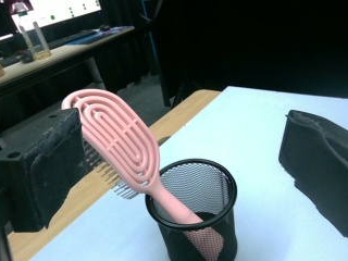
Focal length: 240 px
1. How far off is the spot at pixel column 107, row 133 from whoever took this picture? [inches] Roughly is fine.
Approximately 8 in
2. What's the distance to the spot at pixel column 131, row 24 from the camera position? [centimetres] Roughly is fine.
Approximately 232 cm
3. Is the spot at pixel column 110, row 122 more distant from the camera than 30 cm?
No
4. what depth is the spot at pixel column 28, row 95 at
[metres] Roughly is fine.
Approximately 1.64 m
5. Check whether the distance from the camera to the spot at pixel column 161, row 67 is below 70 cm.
No
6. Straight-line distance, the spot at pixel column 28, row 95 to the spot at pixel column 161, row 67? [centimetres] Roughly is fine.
Approximately 98 cm
